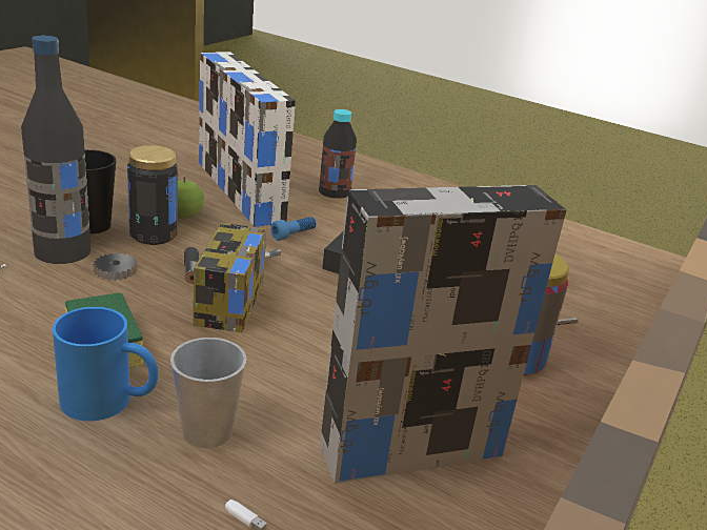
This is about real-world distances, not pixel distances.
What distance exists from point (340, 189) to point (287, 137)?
0.669 ft

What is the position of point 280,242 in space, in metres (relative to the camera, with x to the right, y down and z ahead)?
(-0.114, -0.035, 1.208)

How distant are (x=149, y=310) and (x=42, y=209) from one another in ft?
0.677

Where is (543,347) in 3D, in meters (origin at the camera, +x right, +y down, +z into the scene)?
(0.233, 0.101, 0.942)

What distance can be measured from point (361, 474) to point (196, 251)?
1.554 ft

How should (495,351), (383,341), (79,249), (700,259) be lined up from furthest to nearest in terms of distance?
(79,249)
(495,351)
(383,341)
(700,259)

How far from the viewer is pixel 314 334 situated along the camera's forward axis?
99.3 centimetres

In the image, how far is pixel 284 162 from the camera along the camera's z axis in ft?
3.982

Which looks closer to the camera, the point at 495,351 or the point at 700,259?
the point at 700,259

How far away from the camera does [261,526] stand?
2.294 ft

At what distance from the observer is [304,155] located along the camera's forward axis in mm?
1550

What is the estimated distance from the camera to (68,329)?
0.818m

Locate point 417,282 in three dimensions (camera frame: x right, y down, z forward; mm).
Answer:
(56, 15, 674)

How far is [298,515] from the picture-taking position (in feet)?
2.381

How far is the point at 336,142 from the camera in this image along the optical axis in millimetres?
1330

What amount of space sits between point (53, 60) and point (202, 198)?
33.1cm

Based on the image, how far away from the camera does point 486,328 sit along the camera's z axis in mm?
725

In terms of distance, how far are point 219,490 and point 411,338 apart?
0.239 m

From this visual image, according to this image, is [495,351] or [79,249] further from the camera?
[79,249]

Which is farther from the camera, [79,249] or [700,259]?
[79,249]

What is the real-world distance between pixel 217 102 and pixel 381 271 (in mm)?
758

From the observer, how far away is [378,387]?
0.720 metres

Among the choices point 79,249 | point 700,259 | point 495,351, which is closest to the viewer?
point 700,259
